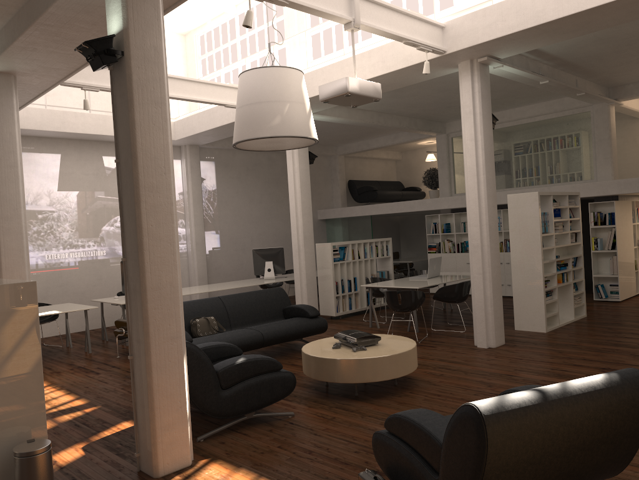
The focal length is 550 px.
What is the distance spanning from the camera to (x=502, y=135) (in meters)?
16.2

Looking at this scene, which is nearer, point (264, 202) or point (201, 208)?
point (201, 208)

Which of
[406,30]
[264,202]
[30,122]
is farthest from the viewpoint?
[264,202]

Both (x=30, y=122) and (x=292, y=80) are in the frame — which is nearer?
(x=292, y=80)

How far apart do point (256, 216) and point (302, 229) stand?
18.9ft

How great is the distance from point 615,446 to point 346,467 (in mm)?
2385

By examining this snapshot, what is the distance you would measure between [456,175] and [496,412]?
48.4 ft

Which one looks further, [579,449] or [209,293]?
[209,293]

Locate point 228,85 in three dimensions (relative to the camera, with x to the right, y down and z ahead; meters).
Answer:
(-1.95, -3.30, 11.81)

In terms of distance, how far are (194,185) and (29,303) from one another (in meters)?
11.5

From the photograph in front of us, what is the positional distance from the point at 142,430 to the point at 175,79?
7669mm

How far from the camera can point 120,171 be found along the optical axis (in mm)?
5324

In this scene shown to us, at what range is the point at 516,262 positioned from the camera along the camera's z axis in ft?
35.9

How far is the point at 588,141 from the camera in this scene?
14.5 meters

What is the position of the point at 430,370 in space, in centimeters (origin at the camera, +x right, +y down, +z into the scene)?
(169, 198, 838)

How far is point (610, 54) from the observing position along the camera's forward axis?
10904 mm

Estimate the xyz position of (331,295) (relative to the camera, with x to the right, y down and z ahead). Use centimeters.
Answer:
(28, 137, 1358)

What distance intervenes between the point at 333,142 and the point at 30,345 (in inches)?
614

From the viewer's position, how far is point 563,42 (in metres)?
9.96

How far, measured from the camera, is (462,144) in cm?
1716

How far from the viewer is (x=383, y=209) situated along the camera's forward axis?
716 inches

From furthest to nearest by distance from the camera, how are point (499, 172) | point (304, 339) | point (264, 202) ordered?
1. point (264, 202)
2. point (499, 172)
3. point (304, 339)

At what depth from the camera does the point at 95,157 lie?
14808mm
